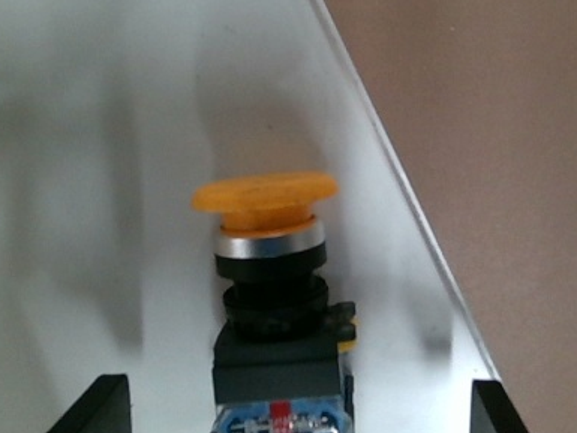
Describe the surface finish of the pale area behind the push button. Smooth with blurry reflections
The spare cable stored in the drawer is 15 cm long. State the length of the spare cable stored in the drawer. The spare cable is 15 cm long.
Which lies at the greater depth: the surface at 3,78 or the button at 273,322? The surface at 3,78
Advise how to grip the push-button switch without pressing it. Grip it by the sides of its body and avoid pushing down on the cap.
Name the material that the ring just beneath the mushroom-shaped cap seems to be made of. Shiny silver metal
